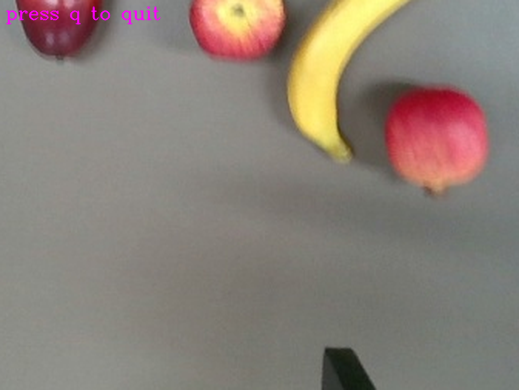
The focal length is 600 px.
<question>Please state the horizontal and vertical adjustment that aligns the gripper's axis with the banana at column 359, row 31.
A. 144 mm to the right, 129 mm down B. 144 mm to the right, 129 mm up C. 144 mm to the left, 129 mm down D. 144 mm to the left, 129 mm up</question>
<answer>B</answer>
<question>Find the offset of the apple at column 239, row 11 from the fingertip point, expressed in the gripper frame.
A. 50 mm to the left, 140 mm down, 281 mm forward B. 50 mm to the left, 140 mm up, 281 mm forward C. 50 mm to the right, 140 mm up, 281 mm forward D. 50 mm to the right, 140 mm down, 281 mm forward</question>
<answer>C</answer>
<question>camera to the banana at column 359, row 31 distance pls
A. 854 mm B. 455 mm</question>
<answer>B</answer>
